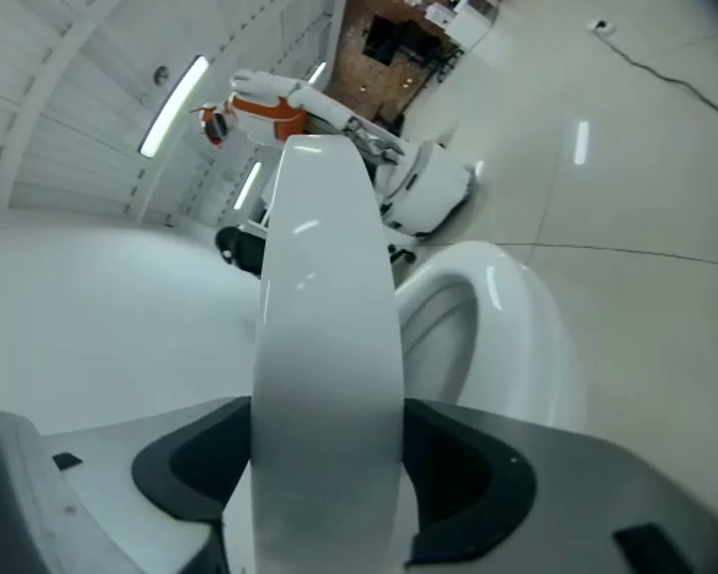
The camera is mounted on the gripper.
Query: Less than 130 cm between the lens and the spot at pixel (196, 267)?
Result: No
Query: The spot at pixel (177, 210) further away than the spot at pixel (504, 248)?
Result: Yes
Query: The spot at pixel (161, 232) and the spot at pixel (398, 270): which of them is farther from the lens? Answer in a sentence.
Result: Measured from the camera, the farther of the spot at pixel (161, 232) and the spot at pixel (398, 270) is the spot at pixel (161, 232).
